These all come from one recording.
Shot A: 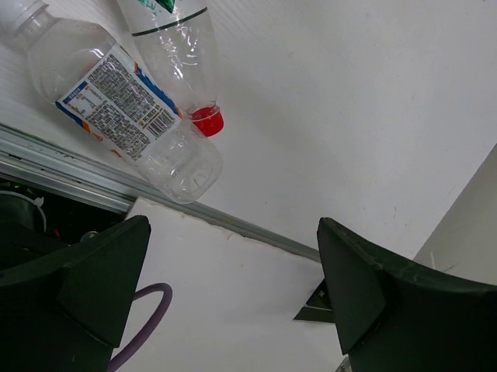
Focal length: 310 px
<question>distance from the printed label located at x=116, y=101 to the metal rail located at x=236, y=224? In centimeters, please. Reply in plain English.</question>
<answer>In the real scene, the printed label located at x=116, y=101 and the metal rail located at x=236, y=224 are separated by 24.2 cm, point to point.</answer>
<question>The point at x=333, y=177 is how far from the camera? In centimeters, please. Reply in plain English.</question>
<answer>Along the camera's viewing axis, the point at x=333, y=177 is 47.6 cm out.</answer>
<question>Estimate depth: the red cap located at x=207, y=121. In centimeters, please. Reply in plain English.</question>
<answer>In camera coordinates, the red cap located at x=207, y=121 has a depth of 28.6 cm.</answer>
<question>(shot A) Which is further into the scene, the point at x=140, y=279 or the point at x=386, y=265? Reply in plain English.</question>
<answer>As for the point at x=140, y=279 and the point at x=386, y=265, the farther away is the point at x=140, y=279.</answer>
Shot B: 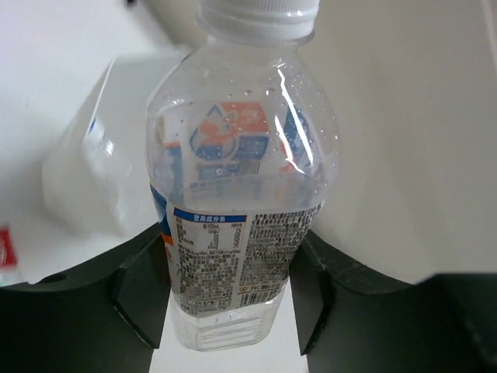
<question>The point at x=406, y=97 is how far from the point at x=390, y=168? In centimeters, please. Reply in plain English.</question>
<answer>The distance from the point at x=390, y=168 to the point at x=406, y=97 is 18.2 cm.</answer>
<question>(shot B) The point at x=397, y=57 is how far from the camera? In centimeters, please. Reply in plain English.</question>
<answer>The point at x=397, y=57 appears at a camera distance of 51.0 cm.</answer>
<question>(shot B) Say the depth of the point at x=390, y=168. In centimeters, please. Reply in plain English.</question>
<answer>Relative to the camera, the point at x=390, y=168 sits at a depth of 68.2 cm.</answer>
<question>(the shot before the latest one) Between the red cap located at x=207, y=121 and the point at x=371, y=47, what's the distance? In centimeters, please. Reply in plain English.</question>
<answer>A string stretched from the red cap located at x=207, y=121 to the point at x=371, y=47 would measure 26.3 cm.</answer>
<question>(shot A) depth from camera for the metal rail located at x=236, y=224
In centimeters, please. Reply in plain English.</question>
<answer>Seen from the camera, the metal rail located at x=236, y=224 lies at a depth of 41.7 cm.</answer>
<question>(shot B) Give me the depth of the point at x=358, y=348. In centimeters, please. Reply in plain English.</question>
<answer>Relative to the camera, the point at x=358, y=348 sits at a depth of 6.3 cm.</answer>
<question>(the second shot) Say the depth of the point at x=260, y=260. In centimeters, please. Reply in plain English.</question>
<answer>Relative to the camera, the point at x=260, y=260 sits at a depth of 10.8 cm.</answer>
